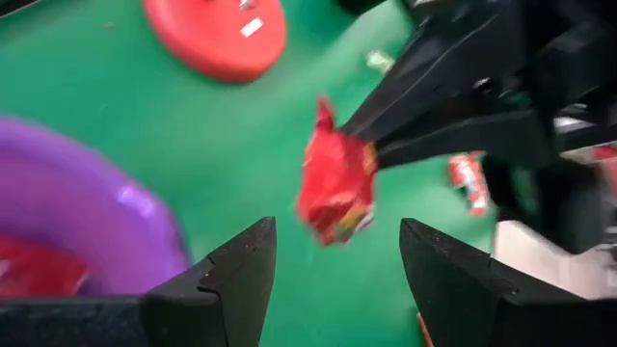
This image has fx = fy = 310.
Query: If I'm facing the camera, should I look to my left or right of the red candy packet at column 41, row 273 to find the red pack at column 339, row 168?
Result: left
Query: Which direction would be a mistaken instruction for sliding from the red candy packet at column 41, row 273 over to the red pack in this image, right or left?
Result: left
